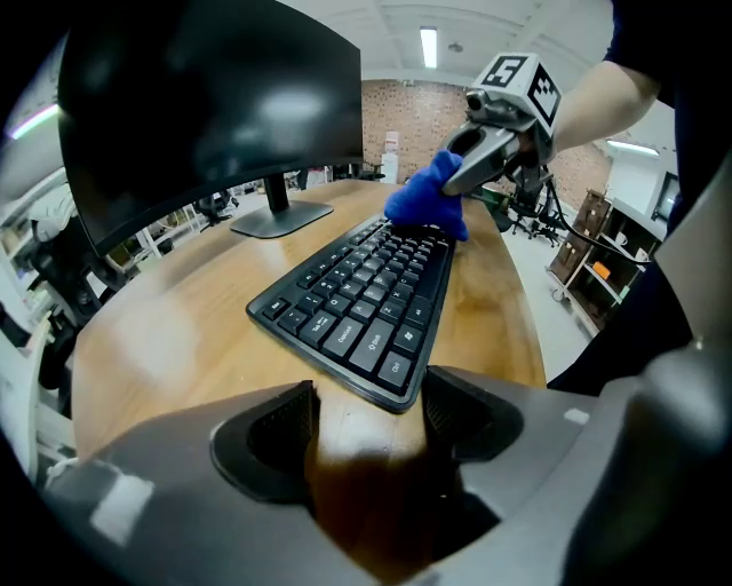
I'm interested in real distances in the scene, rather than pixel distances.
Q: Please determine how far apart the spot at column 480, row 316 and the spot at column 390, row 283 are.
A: Around 3.8 inches, point to point.
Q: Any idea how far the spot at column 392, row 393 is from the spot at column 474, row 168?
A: It's about 8.1 inches.
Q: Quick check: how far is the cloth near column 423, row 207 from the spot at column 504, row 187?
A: ~162.4 inches
